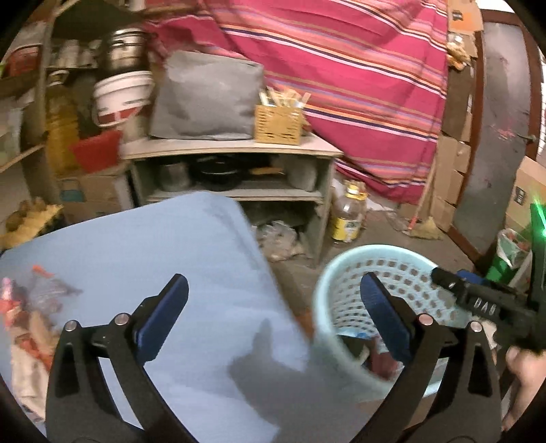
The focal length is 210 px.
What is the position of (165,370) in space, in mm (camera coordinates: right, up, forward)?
(-111, -159, 153)

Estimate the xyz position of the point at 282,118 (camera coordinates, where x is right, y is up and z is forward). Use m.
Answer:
(0.031, 0.325, 0.646)

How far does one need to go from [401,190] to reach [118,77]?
1744mm

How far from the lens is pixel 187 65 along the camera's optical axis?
23.32 inches

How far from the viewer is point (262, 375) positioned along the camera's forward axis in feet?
0.540

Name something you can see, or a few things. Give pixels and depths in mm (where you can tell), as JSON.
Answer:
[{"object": "green lamp", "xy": [539, 217]}, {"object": "blue table", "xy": [171, 244], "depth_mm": 321}, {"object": "blue cloth", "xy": [135, 244], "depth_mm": 312}]

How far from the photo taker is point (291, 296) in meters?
0.825

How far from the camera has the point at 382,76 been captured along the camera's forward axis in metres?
0.848

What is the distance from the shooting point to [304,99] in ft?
2.203

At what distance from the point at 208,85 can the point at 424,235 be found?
1.526m

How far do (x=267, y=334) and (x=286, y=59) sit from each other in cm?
103.3

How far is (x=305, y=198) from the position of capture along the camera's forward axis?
81.1cm

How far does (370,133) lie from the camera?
1011mm

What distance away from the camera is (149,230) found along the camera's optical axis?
35.0 centimetres

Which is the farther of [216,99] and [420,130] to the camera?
[420,130]

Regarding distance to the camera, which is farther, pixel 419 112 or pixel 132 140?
pixel 419 112

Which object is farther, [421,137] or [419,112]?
[421,137]

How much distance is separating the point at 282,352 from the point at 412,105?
54.46 inches
